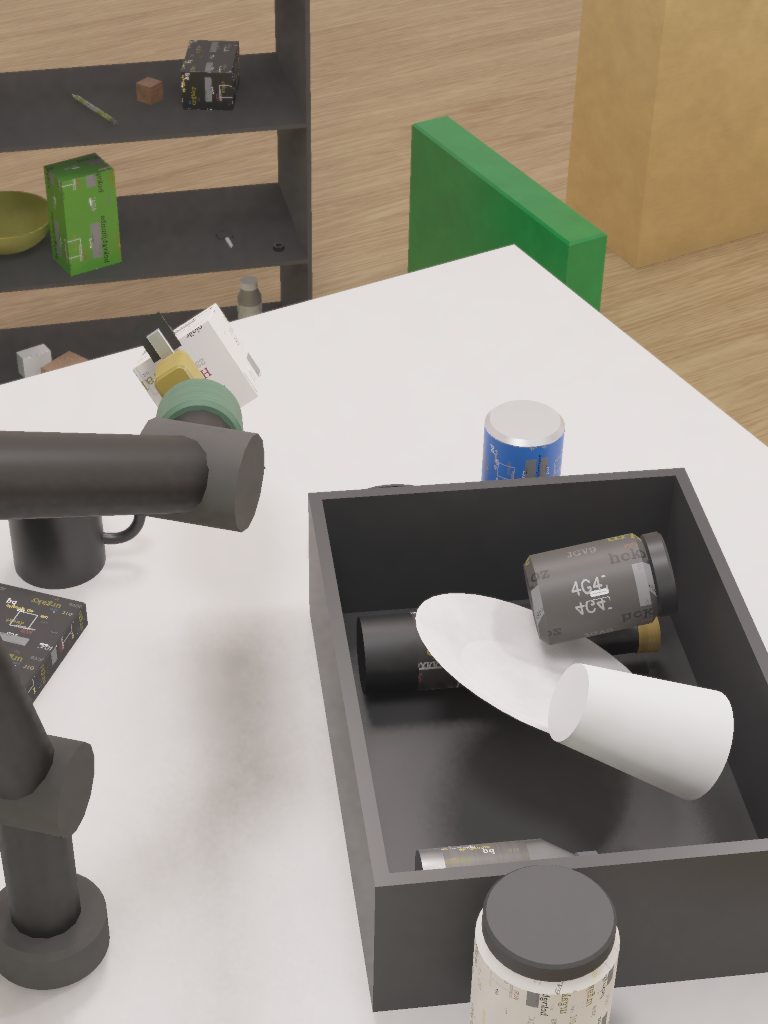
1. Determine whether the jar at (600, 587) or the spot at pixel (536, 875) is closer to the camera.
spot at pixel (536, 875)
2. If I drew a straight line from the spot at pixel (74, 925) to the jar at (600, 587), how long would it be in feet?
1.4
3. How far back from the lens is the cup at (644, 727) in feet?
3.9
4. Along the viewing direction, how far away is the spot at pixel (616, 740) in feet?
3.9
